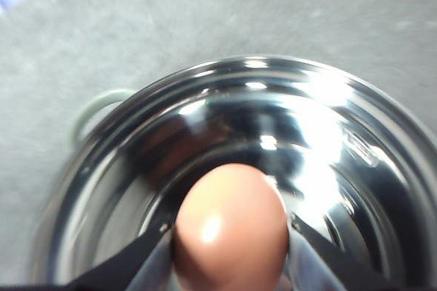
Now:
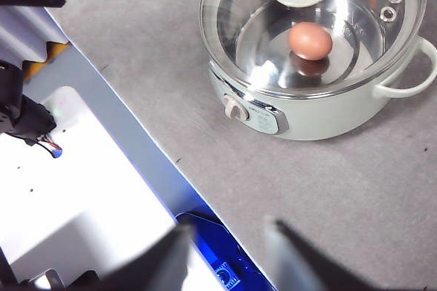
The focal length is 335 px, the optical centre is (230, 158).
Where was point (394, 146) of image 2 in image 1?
out of view
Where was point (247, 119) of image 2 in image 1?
out of view
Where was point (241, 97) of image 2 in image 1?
out of view
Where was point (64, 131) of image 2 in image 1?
out of view
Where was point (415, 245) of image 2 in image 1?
out of view
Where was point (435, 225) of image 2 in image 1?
out of view
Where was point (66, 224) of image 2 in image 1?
out of view
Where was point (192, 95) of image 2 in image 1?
out of view
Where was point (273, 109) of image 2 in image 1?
out of view
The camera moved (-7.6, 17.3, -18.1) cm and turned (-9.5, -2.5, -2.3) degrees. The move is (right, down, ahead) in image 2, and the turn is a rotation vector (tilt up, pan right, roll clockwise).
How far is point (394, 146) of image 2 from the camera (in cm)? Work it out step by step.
Same point in image 1: out of view, so can't triangulate
Estimated depth ≈ 43.1 cm
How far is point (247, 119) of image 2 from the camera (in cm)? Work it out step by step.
Same point in image 1: out of view, so can't triangulate
Estimated depth ≈ 41.5 cm
